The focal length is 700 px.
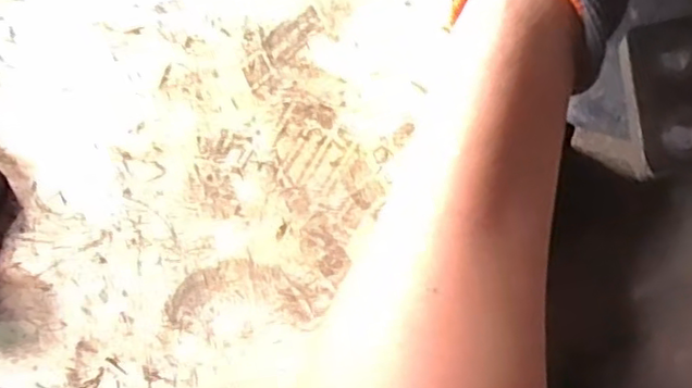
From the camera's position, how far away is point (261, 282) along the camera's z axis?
0.519 metres

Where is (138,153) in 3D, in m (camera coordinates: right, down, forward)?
(-0.160, -0.031, 0.537)

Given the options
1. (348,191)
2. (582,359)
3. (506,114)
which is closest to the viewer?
(506,114)

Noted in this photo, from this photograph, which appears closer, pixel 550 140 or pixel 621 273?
pixel 550 140

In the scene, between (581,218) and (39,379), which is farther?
(581,218)

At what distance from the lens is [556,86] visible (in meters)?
0.238

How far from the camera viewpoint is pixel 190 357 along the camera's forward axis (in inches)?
20.30

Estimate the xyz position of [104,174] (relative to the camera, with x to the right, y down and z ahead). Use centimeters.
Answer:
(-18.7, -1.5, 53.5)

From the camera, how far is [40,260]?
52.8 centimetres

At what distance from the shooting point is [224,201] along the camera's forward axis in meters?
0.528

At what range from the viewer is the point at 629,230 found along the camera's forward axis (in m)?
0.615

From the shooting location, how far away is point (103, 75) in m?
0.539

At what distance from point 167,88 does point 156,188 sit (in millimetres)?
77

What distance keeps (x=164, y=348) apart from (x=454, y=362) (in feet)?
1.227

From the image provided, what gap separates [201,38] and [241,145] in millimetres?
88

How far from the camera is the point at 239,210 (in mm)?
526

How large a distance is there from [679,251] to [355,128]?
313 mm

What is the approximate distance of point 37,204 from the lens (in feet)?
1.756

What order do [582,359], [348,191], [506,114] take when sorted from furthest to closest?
[582,359], [348,191], [506,114]

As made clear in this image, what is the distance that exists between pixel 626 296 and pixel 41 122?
1.664 ft

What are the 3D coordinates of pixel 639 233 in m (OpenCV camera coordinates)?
(0.255, 0.035, 0.614)

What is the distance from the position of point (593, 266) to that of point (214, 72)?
0.361m

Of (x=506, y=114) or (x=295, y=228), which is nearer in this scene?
(x=506, y=114)
